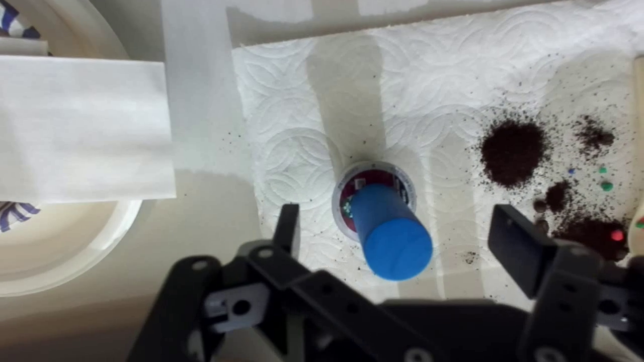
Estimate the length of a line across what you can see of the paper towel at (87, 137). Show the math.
True size: about 8.0 cm
Endpoints: (87, 59), (87, 201)
Size in pixels = 201 - 59 = 142 px
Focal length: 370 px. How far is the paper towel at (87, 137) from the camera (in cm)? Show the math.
Distance = focal length * true size / size in pixels = 370 * 8.0 / 142 = 20.8 cm
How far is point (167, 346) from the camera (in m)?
0.08
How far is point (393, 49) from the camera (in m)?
0.24
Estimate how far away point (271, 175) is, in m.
0.25
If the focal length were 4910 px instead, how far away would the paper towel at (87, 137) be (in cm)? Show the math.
Distance = focal length * true size / size in pixels = 4910 * 8.0 / 142 = 276.6 cm
